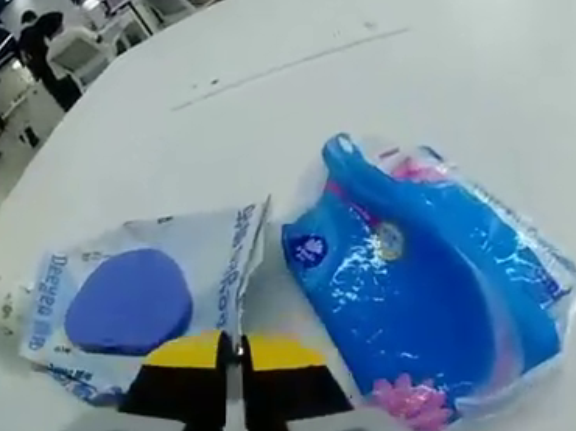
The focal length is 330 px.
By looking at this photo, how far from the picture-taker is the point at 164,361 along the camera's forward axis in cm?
8.4

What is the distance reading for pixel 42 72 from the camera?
2486 mm

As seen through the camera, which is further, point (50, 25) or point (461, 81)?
point (50, 25)

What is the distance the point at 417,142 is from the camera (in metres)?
0.199

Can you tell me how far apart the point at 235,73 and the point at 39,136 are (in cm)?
504.7

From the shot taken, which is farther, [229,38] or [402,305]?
[229,38]

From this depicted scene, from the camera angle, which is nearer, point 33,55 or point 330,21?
point 330,21

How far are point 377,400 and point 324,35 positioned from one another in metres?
0.370

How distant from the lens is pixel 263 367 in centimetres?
8.8

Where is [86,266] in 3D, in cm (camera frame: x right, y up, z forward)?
(-15.5, -4.3, 22.0)

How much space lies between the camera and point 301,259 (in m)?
0.158

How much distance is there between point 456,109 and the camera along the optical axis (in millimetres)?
202

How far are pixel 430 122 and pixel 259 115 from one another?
0.153 m

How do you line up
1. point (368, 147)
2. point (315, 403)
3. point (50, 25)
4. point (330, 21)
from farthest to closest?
point (50, 25) → point (330, 21) → point (368, 147) → point (315, 403)

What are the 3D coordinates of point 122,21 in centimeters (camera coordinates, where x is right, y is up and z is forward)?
(-169.9, 208.4, 272.1)

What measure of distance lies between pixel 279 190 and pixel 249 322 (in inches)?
3.62

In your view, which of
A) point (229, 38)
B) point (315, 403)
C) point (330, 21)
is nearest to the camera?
point (315, 403)

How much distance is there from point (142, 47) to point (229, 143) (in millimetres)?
738

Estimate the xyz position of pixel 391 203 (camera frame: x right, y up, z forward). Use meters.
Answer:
(0.042, 0.005, 0.129)

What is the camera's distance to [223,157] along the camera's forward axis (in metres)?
0.268

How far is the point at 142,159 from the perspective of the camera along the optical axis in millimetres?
324

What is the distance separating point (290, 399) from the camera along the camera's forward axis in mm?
73

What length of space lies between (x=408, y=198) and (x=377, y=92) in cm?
15.5
